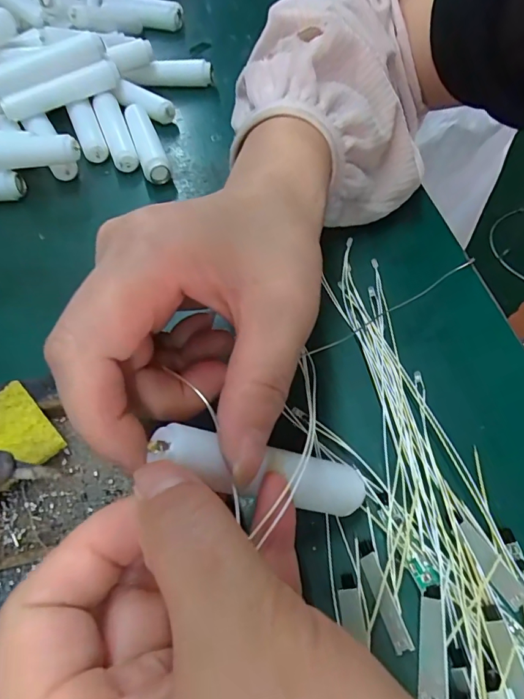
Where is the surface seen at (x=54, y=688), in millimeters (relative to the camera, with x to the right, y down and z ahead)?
(-41, 67, 89)

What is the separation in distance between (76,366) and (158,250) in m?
0.039

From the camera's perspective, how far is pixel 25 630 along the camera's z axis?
9.7cm

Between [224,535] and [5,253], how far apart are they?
0.267 metres

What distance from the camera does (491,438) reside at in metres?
0.201

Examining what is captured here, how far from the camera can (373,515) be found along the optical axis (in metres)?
0.181

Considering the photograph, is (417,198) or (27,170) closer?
(417,198)

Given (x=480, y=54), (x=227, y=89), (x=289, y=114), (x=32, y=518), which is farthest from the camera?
(x=227, y=89)

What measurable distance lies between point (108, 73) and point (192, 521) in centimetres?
36.9

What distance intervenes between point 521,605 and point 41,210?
33.6 cm

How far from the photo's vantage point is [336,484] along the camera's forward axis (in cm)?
17.8

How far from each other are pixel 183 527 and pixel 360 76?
24.1cm

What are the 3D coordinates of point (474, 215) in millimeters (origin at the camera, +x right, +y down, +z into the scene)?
(282, -178, 586)

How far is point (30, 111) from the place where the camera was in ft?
1.099

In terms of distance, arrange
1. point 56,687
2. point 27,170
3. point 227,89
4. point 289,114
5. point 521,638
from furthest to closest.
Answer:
point 227,89, point 27,170, point 289,114, point 521,638, point 56,687

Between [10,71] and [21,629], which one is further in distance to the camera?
[10,71]

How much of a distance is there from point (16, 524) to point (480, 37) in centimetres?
32.7

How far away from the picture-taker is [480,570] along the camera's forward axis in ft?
0.544

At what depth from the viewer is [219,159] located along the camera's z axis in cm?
32.5

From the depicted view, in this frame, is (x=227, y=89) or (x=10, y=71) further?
(x=227, y=89)

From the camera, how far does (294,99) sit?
0.218 meters

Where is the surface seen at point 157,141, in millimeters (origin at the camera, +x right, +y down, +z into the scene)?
(-74, -147, 312)

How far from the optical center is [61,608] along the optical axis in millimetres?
103
